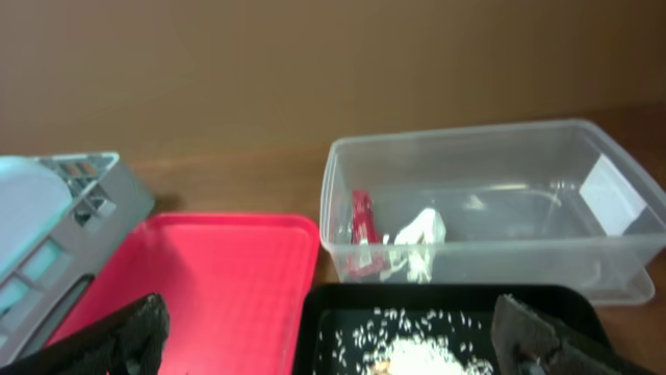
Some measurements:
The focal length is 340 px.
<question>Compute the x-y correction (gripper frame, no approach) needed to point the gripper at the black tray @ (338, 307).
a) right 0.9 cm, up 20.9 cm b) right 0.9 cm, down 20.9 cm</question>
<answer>b) right 0.9 cm, down 20.9 cm</answer>
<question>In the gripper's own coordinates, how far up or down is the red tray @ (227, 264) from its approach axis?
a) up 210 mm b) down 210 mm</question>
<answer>b) down 210 mm</answer>
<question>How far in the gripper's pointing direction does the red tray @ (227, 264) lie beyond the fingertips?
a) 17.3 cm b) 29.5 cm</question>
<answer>b) 29.5 cm</answer>
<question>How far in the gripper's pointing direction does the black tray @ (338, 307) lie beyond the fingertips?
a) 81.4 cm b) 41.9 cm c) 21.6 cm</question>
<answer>c) 21.6 cm</answer>
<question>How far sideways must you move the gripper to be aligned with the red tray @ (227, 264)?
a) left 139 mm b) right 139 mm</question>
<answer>a) left 139 mm</answer>
